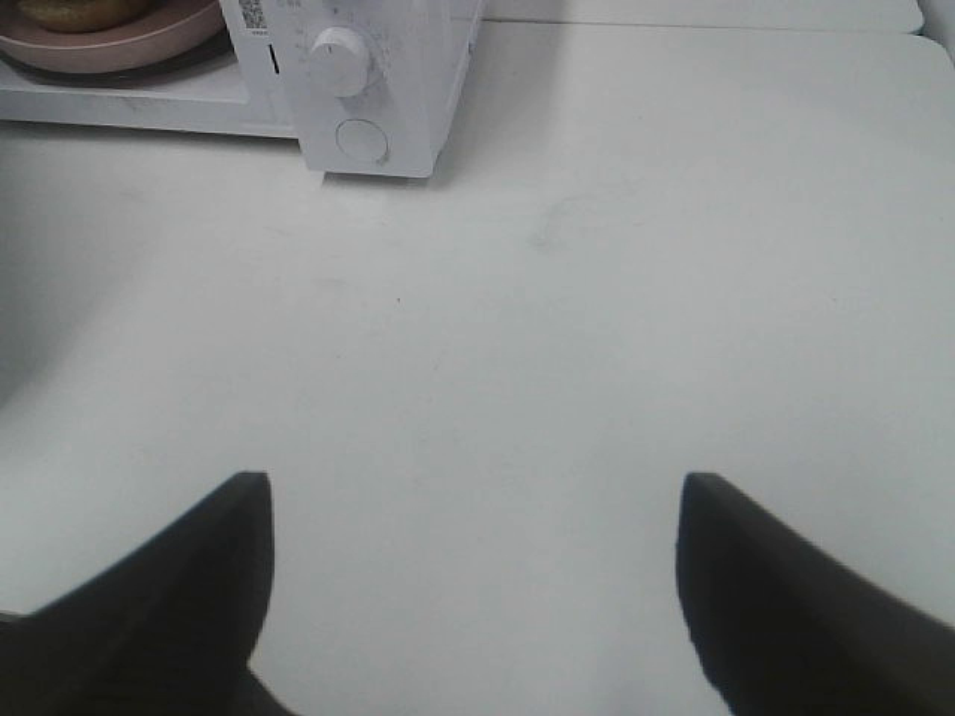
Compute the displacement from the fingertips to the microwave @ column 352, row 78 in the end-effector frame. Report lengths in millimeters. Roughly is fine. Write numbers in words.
left: sixty-seven millimetres, up: fifty-three millimetres, forward: three hundred seventy-five millimetres
